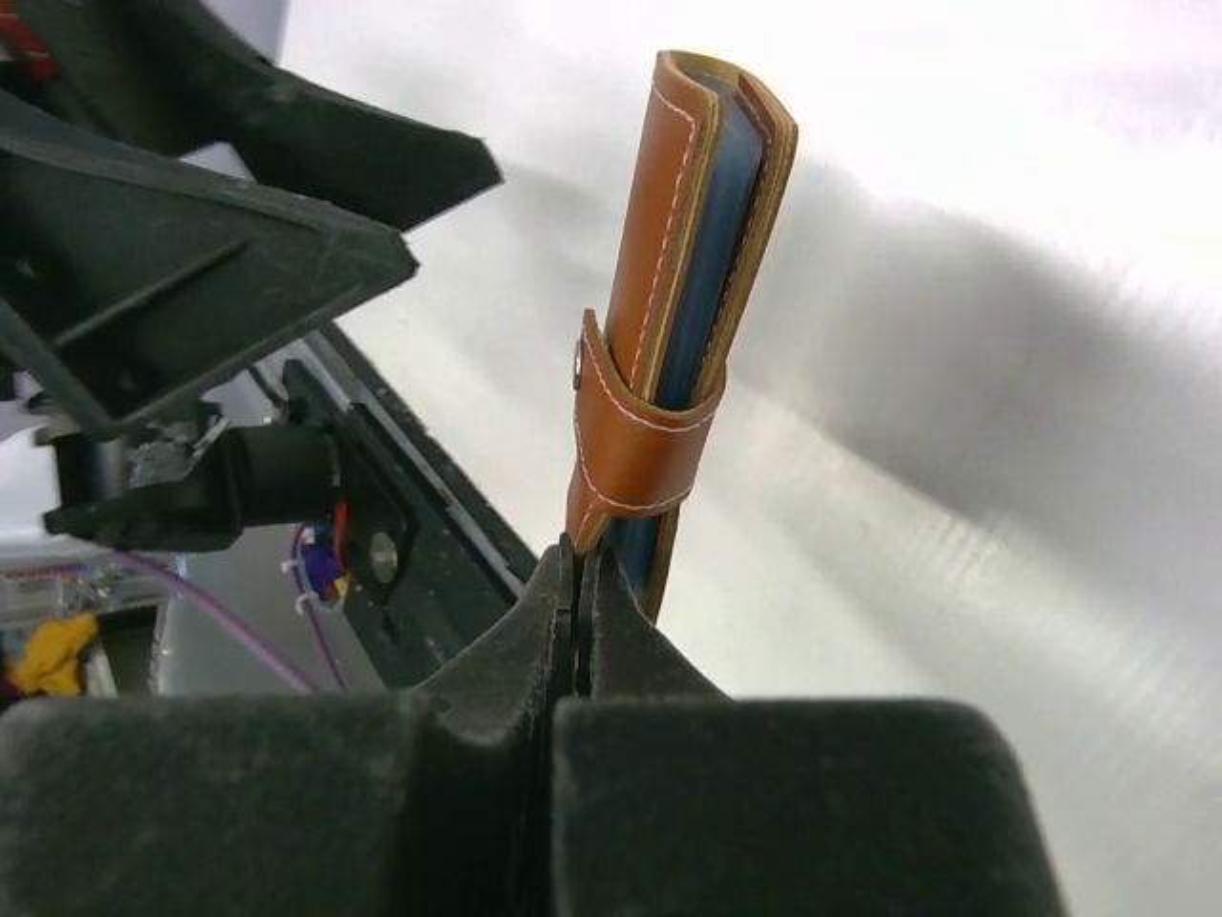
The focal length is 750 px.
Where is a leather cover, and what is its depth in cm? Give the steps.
Pixel: (638, 449)
Opposite edges: (608, 522), (736, 70)
Size in the image = sqrt((736 - 608)**2 + (522 - 70)**2) = 470 px
Physical size ~ 7.3 cm
Depth = focal length * physical size / size in the image = 750 * 7.3 / 470 = 11.6 cm
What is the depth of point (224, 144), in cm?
24.5
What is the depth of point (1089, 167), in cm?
17.9
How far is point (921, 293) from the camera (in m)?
0.211
